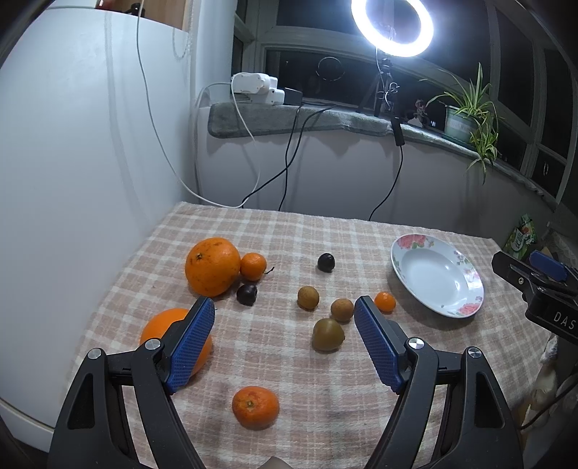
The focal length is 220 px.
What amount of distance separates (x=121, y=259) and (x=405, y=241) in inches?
18.09

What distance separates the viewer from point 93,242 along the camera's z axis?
0.697 ft

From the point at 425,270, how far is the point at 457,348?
144 millimetres

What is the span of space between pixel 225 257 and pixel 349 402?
20.3 centimetres

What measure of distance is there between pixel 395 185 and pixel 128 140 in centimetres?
60.2

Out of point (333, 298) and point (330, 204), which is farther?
point (330, 204)

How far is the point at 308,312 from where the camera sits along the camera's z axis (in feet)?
0.832

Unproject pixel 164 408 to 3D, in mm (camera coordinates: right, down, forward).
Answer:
(-33, 47, 41)

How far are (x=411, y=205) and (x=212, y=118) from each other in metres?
0.574

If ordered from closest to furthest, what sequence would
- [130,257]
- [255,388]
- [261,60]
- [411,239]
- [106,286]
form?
[255,388]
[106,286]
[130,257]
[411,239]
[261,60]

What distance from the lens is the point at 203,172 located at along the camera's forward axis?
1.765 feet

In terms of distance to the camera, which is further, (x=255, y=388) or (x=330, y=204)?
(x=330, y=204)

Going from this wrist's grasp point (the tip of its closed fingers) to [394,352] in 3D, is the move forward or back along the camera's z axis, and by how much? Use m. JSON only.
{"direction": "back", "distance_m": 0.062}

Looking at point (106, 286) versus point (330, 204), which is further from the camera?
point (330, 204)

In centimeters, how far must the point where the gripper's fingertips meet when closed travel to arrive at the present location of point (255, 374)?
11.3

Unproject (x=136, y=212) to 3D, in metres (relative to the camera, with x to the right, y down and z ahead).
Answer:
(-0.249, -0.045, 0.310)

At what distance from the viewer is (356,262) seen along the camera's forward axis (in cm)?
32.8

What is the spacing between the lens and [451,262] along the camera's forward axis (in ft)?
1.014

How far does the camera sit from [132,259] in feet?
0.948

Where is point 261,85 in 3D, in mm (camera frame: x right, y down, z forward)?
(-51, -334, 396)

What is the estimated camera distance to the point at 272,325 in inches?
9.20

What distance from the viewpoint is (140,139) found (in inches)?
11.20

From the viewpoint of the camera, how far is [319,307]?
260 millimetres

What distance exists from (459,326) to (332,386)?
0.204m

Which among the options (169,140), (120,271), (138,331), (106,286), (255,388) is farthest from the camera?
(169,140)

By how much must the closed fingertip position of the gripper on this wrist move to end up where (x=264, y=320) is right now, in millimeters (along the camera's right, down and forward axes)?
(-22, 56, 107)

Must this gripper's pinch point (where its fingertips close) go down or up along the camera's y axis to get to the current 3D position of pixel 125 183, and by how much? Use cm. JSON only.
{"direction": "up", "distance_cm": 12.1}
